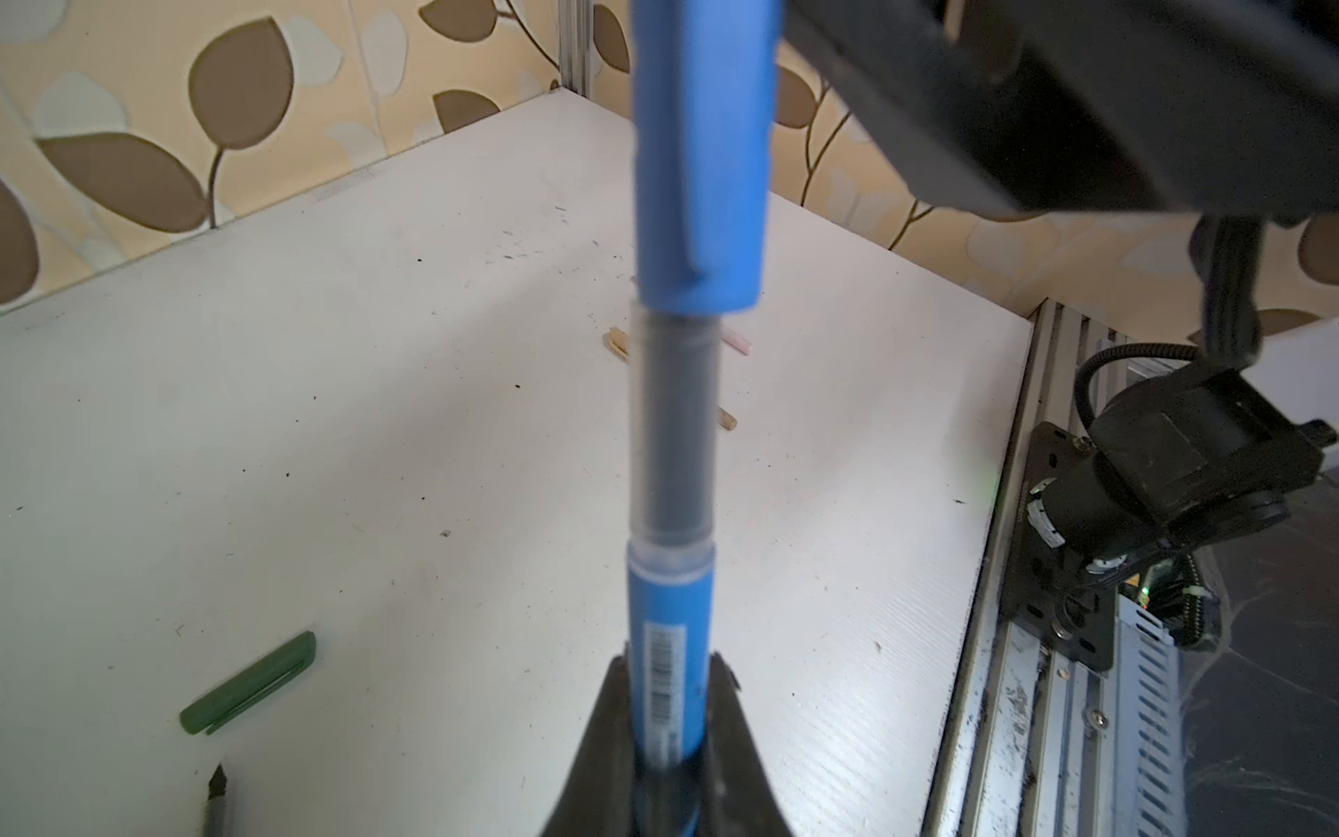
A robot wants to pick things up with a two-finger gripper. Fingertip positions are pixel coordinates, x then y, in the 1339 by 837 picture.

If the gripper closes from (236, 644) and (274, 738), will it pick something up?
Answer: Yes

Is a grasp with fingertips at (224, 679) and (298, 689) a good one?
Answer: No

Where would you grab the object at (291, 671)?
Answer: [[250, 652], [273, 718]]

